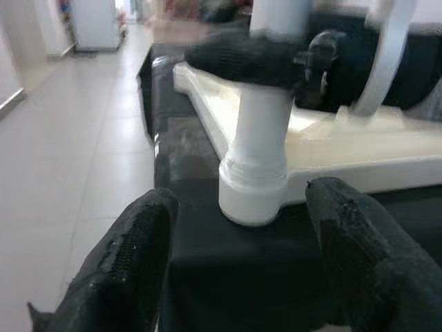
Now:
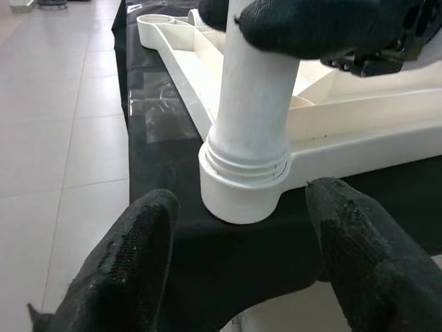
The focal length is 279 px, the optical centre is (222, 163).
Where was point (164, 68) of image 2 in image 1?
[186, 113]
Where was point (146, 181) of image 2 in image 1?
hidden
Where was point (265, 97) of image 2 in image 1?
moved
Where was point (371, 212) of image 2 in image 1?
on the gripper
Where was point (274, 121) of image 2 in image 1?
moved
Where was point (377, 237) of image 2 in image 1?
on the gripper
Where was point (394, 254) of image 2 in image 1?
on the gripper
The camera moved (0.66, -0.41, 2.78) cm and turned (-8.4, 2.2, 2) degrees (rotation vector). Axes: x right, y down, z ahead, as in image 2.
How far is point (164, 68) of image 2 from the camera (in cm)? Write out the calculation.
Same point in image 1: (186, 113)
Lens distortion: small
With the camera's turn undone = (186, 113) rotated by (8.4, -2.2, -2) degrees = (171, 70)
Disparity in x = 171 − 164 = 7 px, too small to triangulate
Estimated depth ≈ 40.8 cm
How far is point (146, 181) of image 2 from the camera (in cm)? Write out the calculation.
Same point in image 1: hidden, so can't triangulate
Estimated depth ≈ 23.3 cm
